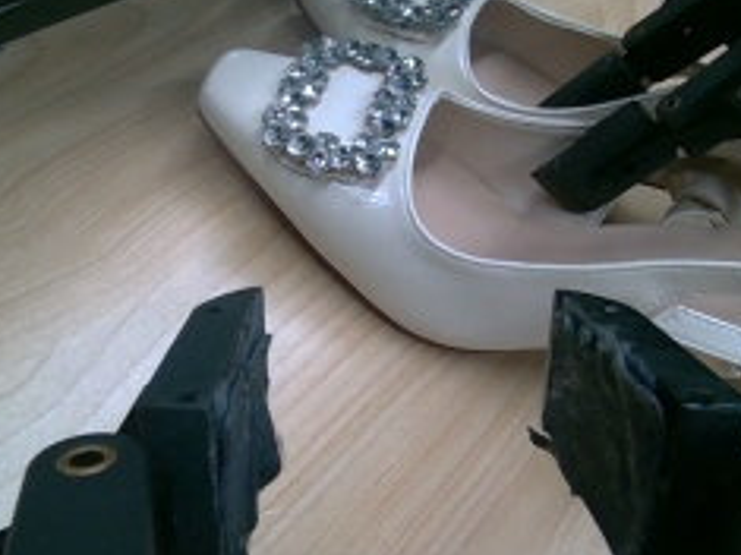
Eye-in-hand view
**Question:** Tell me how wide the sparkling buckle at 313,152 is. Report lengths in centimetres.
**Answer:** It measures about 4.0 cm.

